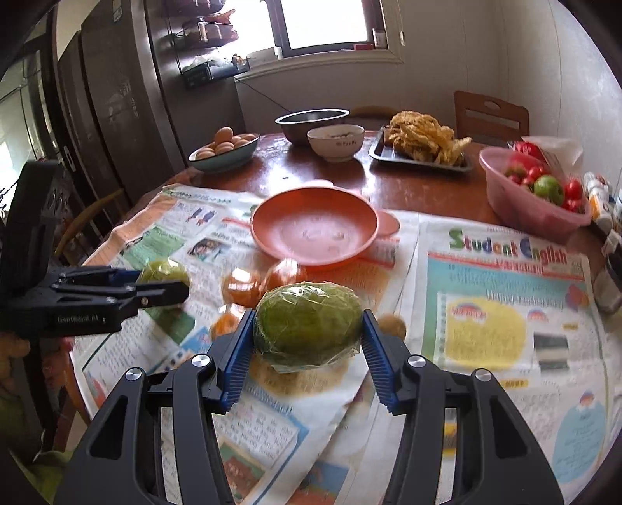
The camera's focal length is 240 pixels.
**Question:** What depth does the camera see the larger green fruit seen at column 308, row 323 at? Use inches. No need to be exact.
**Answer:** 4 in

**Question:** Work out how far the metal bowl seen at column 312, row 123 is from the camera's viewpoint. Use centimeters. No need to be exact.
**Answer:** 47 cm

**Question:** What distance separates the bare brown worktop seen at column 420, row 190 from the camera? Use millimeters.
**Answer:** 332 mm

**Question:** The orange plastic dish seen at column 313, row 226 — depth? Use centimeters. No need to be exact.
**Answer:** 29 cm

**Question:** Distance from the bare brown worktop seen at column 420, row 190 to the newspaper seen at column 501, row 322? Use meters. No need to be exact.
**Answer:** 0.24 m

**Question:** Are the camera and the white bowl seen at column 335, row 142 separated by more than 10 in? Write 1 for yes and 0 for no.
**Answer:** 1

